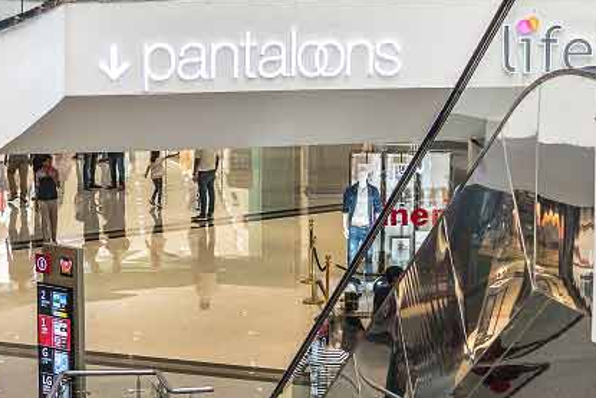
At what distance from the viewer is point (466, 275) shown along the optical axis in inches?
295

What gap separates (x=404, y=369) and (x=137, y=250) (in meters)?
16.0

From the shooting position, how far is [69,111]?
14955 millimetres

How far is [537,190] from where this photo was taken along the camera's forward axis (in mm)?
6746

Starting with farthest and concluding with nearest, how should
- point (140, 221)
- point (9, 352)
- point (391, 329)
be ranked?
point (140, 221) → point (9, 352) → point (391, 329)

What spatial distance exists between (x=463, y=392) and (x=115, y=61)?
6.88 m

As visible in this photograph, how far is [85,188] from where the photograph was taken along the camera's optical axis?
28747 millimetres

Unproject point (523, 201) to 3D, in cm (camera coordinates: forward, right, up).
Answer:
(689, 90, -1)

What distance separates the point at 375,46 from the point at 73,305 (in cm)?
344

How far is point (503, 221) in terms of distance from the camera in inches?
280

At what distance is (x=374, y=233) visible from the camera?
29.9ft

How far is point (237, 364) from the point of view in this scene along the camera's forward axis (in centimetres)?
1835

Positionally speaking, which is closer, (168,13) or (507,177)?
(507,177)

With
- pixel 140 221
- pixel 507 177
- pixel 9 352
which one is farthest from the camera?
pixel 140 221

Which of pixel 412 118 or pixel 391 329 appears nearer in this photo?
pixel 391 329

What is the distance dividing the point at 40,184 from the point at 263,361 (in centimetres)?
543

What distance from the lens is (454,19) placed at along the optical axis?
48.7ft

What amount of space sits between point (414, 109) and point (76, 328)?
365 cm

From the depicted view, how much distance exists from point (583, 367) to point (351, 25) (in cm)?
761

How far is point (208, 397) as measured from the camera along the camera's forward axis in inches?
594

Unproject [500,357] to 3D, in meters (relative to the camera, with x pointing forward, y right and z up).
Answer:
(7.51, 0.89, -0.69)

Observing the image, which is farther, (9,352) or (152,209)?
(152,209)

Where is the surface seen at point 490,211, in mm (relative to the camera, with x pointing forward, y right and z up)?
(7245, 810, -55)
